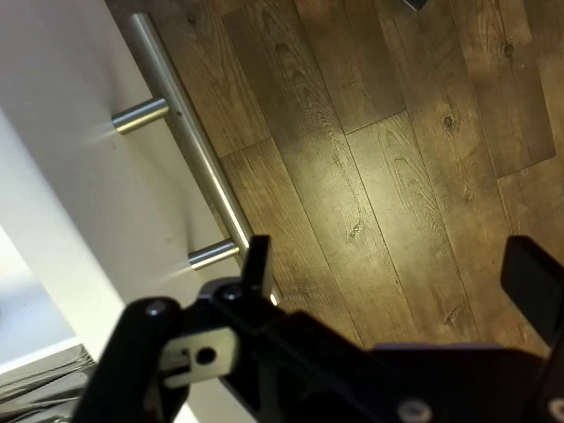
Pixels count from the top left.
Say the depth of the spot at pixel (475, 184). In metres, please.
=> 0.997 m
Quick one: depth of the spot at pixel (421, 301) in metres?
=> 1.092 m
Find out if the spot at pixel (423, 37) is farther than 1.3 m from the camera
(Y/N)
=> N
closest to cam between the spot at pixel (514, 198) and the spot at pixel (96, 104)?
=> the spot at pixel (96, 104)
Taking 2 m as the threshold, is the spot at pixel (463, 290) beyond it from the camera? (Y/N)
=> N
